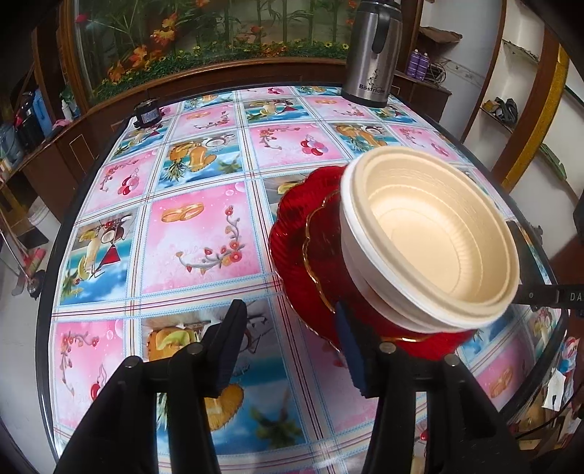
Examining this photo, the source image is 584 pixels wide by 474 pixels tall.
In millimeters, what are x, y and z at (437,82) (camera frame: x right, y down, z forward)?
(1077, -1206, 1058)

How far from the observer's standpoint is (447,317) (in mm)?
85

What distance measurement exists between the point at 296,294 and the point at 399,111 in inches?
23.08

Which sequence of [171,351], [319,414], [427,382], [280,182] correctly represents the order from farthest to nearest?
[280,182] > [171,351] > [319,414] > [427,382]

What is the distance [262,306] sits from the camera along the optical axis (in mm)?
184

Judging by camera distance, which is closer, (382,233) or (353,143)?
(382,233)

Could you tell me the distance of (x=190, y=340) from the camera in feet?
0.536

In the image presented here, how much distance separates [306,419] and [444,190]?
226 millimetres

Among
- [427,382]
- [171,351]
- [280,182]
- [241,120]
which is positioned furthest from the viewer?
[241,120]

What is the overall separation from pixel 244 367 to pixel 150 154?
0.369m

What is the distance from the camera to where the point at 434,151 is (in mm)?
359

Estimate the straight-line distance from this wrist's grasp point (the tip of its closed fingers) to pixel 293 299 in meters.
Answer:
0.013

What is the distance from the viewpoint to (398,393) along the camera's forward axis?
0.170 feet

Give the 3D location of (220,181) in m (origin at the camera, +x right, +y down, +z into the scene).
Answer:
(-0.090, -0.082, 0.268)

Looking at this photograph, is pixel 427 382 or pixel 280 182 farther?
pixel 280 182

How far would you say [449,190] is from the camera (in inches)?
6.42

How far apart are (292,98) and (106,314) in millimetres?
546

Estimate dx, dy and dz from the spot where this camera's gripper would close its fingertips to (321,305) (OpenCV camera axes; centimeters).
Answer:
(2.0, 0.4, 1.2)

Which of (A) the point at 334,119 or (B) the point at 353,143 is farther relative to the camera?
(A) the point at 334,119

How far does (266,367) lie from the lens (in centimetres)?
15.6

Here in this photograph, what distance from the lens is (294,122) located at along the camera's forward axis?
0.372m

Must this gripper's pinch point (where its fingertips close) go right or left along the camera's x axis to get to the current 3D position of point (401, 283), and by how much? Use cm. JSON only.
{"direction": "right", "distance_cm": 5.0}

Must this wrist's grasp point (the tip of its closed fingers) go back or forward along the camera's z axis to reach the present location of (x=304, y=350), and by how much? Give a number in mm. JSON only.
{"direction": "forward", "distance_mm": 34}

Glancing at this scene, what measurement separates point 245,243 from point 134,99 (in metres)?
1.263

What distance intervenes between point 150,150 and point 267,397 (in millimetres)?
413

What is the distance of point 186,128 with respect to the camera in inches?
14.33

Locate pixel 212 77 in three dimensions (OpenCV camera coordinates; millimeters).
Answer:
(-416, -891, 888)
